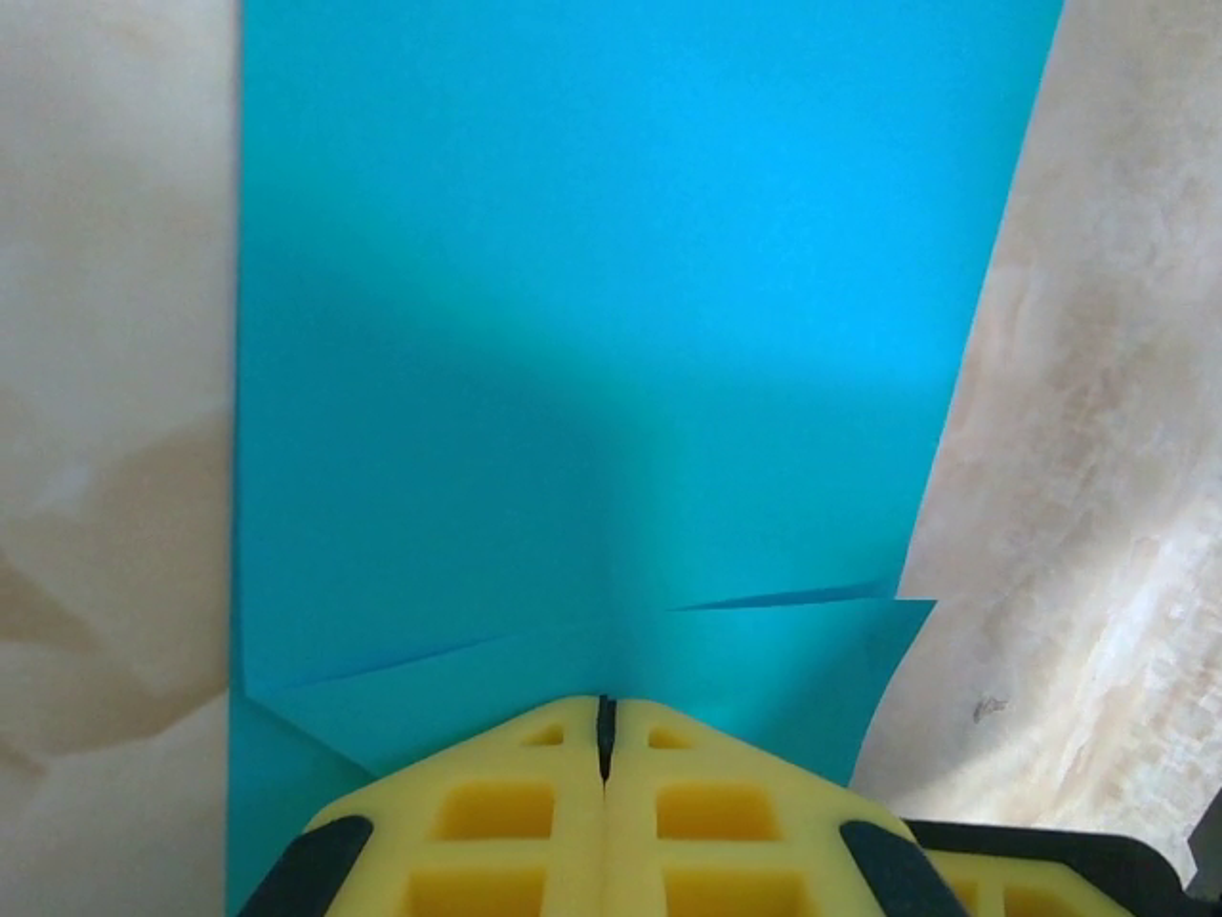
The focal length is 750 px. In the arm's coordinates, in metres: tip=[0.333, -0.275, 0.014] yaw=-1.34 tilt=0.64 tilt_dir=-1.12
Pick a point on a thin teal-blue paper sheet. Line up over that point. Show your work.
Thin teal-blue paper sheet: pixel (613, 277)
Going straight down, the gripper lands at: (596, 731)
Error right in the picture ≈ 0.002 m
Error up in the picture ≈ 0.056 m
Picture right, in the arm's axes = (cos(yaw), sin(yaw)) = (cos(-1.34), sin(-1.34)) = (0.229, -0.973)
Picture up, in the arm's axes = (-sin(yaw), cos(yaw)) = (0.973, 0.229)
Move = error right × picture right + error up × picture up = 0.002 × (0.229, -0.973) + 0.056 × (0.973, 0.229) = (0.055, 0.011) m
Target = tip + move = (0.333, -0.275) + (0.055, 0.011) = (0.388, -0.264) m
Length of the move = √(0.055² + 0.011²) = 0.056 m
Already lined up (within 0.02 m)? 0.056 ≥ 0.02, so no
